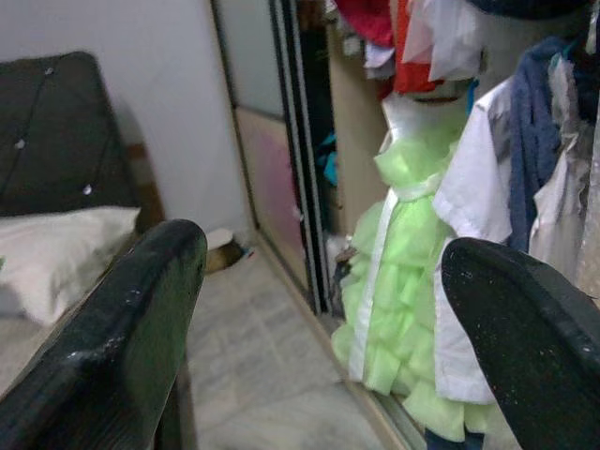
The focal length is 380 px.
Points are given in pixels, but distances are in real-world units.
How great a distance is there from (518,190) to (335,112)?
56.2 cm

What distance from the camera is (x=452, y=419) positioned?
2.091ft

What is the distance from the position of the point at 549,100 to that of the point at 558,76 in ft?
0.08

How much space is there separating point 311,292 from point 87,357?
3.888 feet

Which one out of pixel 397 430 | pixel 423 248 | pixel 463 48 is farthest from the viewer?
pixel 397 430

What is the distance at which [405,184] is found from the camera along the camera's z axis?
71.6 cm

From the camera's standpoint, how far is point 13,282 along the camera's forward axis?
93.7 centimetres

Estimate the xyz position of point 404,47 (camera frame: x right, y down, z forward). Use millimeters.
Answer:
(154, -272, 570)

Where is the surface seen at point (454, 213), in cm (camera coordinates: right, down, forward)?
(20.6, -1.9, 51.7)

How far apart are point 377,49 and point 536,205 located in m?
0.41

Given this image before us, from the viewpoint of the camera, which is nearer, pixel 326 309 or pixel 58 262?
pixel 58 262

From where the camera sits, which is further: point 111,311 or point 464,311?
point 464,311

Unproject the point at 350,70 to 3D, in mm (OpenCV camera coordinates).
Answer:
(107, -354, 856)

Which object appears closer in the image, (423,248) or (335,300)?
(423,248)

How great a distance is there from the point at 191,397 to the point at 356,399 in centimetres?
47.5

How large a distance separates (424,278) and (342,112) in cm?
44.8

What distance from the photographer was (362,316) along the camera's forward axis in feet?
2.73

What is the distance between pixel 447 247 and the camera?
0.342ft

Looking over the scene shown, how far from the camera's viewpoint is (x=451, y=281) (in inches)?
3.95

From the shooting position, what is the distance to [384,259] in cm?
77.4

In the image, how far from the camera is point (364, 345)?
0.83 m

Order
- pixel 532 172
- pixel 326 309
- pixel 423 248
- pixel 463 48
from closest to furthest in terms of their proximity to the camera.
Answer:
pixel 532 172, pixel 463 48, pixel 423 248, pixel 326 309

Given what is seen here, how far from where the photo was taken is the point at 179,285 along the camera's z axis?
0.266ft
